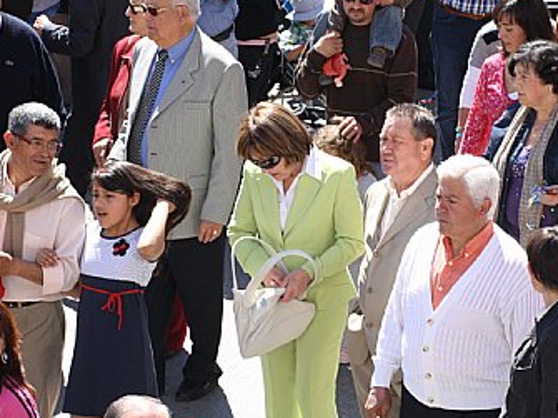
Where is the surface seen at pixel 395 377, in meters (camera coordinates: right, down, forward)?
(0.44, 0.63, 12.75)

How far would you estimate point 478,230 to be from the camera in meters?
12.1

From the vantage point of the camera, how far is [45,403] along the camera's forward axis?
1368 centimetres

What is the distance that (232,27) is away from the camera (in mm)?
19137

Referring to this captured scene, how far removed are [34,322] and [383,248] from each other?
1457 millimetres

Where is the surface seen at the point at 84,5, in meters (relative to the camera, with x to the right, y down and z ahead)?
(-1.03, -1.07, 17.85)

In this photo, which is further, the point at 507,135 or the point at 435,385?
the point at 507,135

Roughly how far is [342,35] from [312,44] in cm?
72

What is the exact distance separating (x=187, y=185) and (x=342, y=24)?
328cm

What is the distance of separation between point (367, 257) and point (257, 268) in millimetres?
470

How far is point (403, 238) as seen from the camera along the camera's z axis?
43.7ft

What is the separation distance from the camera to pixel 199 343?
15.6m

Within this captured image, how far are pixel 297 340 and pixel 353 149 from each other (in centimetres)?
202

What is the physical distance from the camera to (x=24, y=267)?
1333cm

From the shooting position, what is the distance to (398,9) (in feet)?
55.7

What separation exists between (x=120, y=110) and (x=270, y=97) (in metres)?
6.99

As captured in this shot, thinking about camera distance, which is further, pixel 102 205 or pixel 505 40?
pixel 505 40

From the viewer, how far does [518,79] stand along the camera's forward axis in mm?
14020

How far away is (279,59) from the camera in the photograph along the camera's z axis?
21672 mm

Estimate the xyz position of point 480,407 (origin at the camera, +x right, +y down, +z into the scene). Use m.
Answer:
(0.72, 0.70, 12.02)
